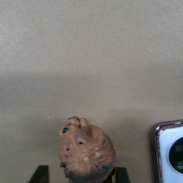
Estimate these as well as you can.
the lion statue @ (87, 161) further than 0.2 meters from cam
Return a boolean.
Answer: False
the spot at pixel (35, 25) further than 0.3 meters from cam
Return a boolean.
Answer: False
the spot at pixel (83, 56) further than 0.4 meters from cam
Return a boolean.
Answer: False
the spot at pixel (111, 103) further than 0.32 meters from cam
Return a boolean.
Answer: False
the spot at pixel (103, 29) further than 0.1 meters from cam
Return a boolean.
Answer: True
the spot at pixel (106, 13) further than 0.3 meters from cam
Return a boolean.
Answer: False
